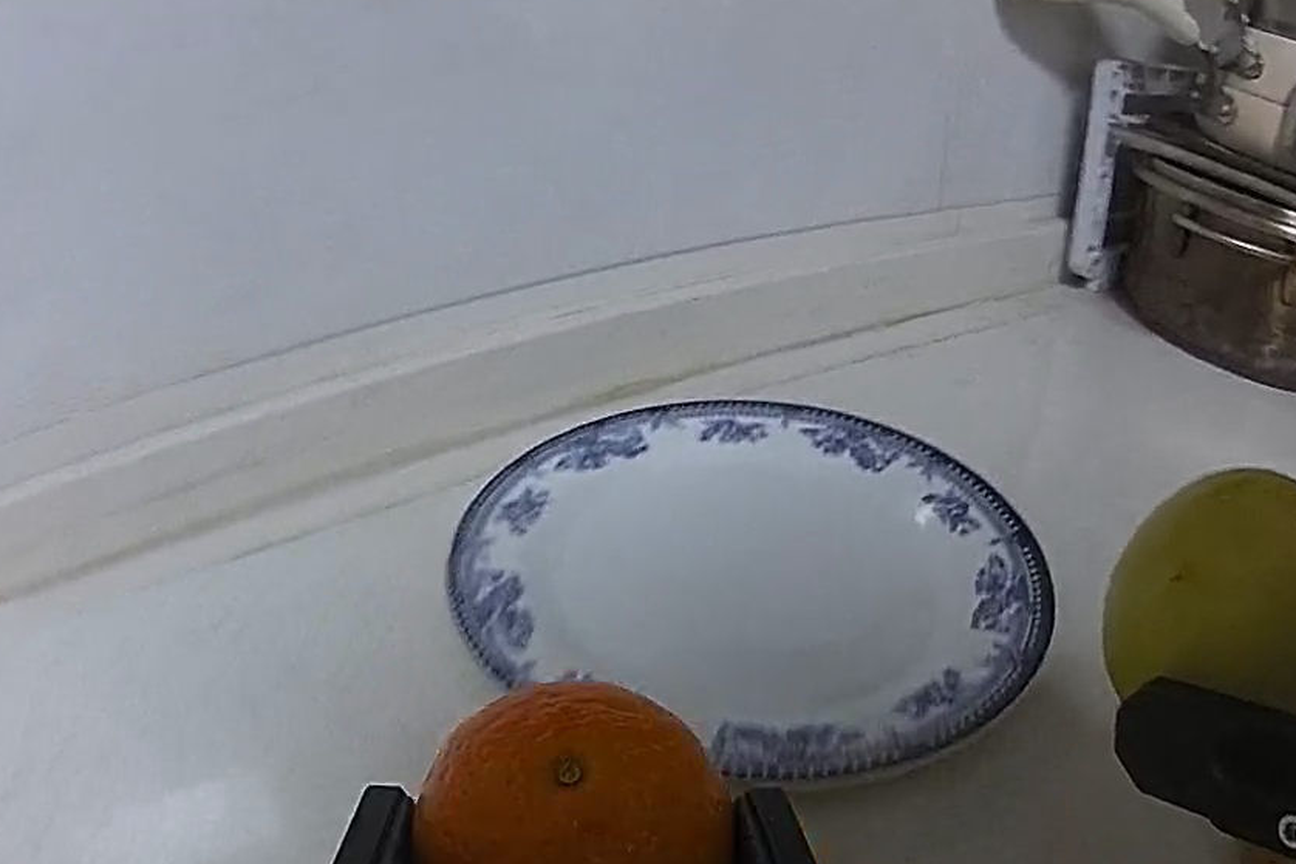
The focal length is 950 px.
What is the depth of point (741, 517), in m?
0.37
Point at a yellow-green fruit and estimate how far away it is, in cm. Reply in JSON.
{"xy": [1241, 589], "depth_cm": 11.2}
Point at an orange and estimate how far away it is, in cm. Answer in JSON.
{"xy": [569, 819], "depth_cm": 9.7}
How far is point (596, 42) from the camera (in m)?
0.37
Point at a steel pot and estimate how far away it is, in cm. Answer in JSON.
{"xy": [1241, 283], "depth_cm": 44.2}
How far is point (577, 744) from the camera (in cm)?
10.2
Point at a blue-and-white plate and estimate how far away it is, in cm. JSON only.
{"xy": [811, 583], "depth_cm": 33.6}
